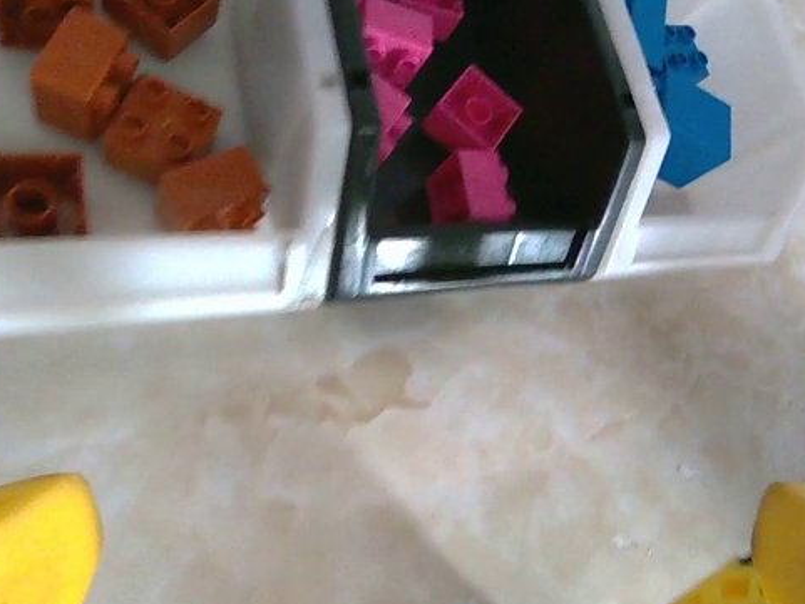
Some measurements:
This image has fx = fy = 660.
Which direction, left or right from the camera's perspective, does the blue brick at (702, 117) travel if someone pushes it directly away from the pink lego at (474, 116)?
right

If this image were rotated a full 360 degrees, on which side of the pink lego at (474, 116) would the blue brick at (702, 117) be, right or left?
right

